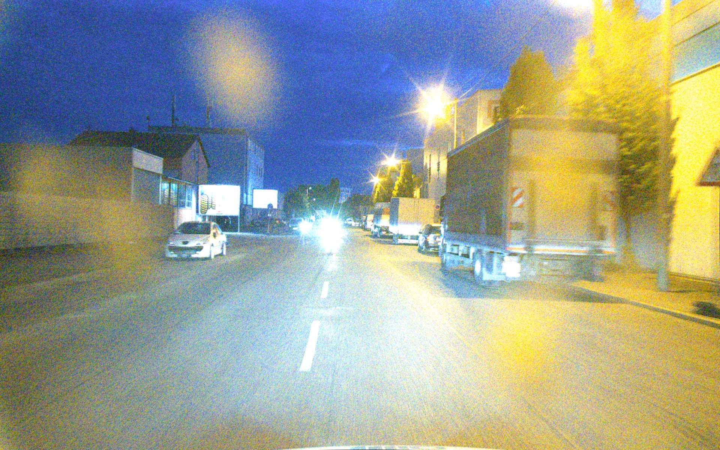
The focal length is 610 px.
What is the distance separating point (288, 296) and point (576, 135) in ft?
23.8

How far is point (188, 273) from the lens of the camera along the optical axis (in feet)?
58.7

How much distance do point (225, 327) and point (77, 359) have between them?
2.36 meters

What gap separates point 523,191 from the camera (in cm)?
1344

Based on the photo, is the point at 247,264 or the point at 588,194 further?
the point at 247,264

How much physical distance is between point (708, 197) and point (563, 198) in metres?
6.45

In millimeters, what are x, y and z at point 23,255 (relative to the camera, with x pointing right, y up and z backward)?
(-12099, -1170, -21407)

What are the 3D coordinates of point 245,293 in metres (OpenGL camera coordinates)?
(-2.56, -1.45, -12.86)

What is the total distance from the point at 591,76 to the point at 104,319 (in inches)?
631

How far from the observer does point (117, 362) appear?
637 cm

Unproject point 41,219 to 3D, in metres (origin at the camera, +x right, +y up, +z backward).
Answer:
(-12.21, 0.07, -22.77)

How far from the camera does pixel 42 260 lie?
20118 millimetres

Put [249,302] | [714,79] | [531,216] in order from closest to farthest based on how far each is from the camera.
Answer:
[249,302]
[531,216]
[714,79]

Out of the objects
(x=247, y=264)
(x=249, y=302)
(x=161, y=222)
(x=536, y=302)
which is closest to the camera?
(x=249, y=302)

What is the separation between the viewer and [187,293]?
1269 centimetres

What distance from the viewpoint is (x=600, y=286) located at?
611 inches

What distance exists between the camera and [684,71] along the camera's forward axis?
1886 cm

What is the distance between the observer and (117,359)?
644cm

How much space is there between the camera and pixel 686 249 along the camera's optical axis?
59.9 feet

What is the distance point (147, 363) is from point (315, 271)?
1224cm

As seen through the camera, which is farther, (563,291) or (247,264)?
(247,264)

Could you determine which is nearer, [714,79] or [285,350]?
[285,350]

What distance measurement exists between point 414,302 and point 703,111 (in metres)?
11.6
